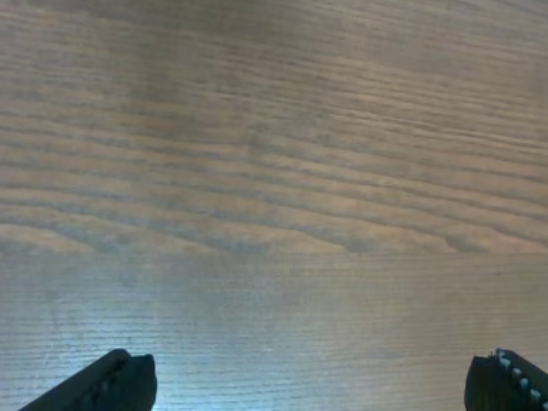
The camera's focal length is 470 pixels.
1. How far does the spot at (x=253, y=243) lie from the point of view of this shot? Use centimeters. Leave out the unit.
30.6
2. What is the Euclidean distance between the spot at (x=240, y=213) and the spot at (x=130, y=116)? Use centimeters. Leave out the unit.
9.0
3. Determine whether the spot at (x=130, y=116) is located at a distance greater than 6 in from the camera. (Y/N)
Y.
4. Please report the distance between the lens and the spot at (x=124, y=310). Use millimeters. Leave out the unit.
288
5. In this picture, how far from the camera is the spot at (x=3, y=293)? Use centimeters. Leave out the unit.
27.5
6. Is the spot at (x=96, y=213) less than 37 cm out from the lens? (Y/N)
Y.
